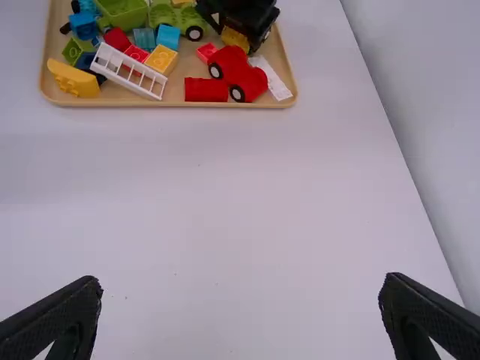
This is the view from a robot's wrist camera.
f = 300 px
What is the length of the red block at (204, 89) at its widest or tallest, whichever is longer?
2.5 inches
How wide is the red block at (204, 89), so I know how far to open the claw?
1.3 inches
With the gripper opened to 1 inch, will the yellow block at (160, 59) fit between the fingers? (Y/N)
N
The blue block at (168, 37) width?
1.3 inches
